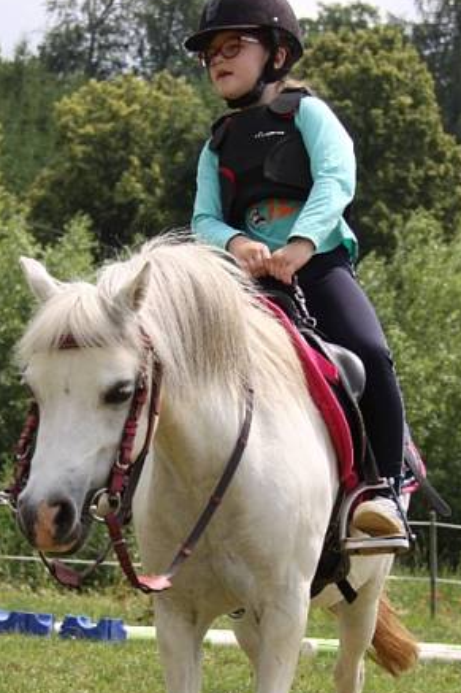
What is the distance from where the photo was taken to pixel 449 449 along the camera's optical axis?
101ft

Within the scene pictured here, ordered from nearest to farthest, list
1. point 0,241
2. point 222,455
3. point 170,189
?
point 222,455, point 0,241, point 170,189

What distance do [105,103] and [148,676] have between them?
4408cm

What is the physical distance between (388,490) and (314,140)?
1468mm

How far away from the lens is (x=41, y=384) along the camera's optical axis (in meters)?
4.27

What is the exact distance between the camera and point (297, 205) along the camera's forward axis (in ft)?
19.7

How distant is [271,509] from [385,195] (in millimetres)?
44296

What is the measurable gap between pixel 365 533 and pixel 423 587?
1560cm

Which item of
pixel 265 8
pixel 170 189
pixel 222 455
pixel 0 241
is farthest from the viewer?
pixel 170 189

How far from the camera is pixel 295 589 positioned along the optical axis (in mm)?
5053

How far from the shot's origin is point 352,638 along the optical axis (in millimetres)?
6649

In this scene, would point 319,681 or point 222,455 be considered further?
point 319,681

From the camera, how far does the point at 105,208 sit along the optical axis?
50669 millimetres

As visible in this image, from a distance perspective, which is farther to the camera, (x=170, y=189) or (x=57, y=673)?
(x=170, y=189)

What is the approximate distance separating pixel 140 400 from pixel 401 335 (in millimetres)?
26629

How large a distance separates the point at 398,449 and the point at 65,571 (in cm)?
197

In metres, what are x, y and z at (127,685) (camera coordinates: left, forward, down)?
(0.74, 10.09, 2.42)

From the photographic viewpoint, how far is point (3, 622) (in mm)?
13148

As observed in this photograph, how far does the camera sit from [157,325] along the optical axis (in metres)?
4.63

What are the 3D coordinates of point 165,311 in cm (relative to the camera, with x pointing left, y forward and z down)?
(21, 471, -11)

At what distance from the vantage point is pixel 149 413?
14.8 feet

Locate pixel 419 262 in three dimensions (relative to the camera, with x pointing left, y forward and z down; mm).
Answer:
(-4604, 35187, -2042)

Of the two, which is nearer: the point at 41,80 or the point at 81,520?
the point at 81,520
